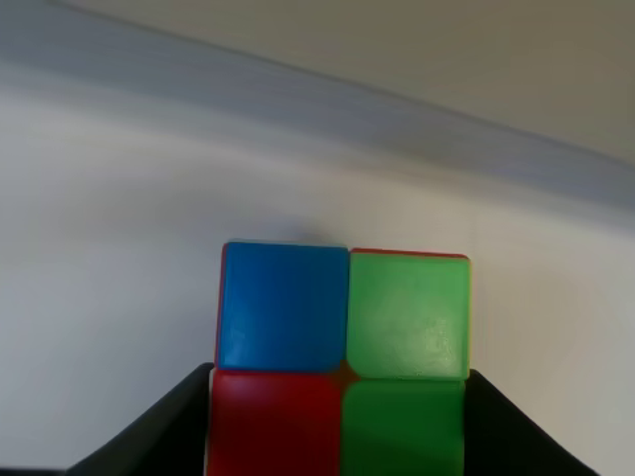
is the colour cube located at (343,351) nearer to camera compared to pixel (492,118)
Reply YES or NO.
YES
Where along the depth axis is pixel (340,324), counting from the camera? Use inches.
I'd estimate 3.5 in.
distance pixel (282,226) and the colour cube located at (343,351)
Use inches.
Approximately 4.9 in.
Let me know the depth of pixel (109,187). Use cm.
It's 19.4 cm away.
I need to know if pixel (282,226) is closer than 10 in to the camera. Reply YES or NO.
YES
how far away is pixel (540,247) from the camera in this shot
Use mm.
247 mm from the camera.
